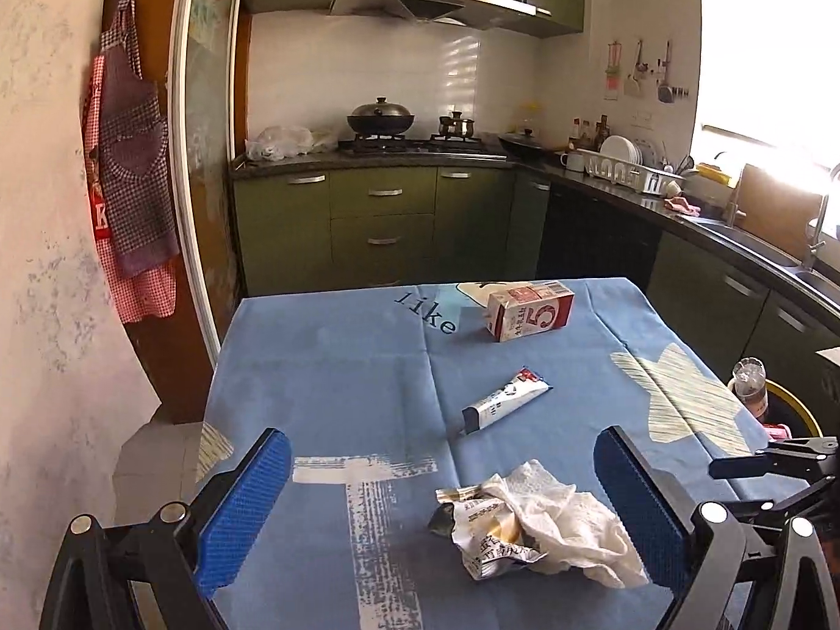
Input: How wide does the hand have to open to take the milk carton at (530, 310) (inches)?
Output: 2.6
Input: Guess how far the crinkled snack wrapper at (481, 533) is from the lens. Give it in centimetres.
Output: 21.6
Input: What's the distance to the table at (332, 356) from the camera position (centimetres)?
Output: 40.6
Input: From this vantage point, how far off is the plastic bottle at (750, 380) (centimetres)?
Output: 43.0
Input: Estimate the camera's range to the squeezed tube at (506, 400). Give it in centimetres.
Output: 32.9
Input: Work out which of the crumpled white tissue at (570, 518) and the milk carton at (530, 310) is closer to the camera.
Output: crumpled white tissue
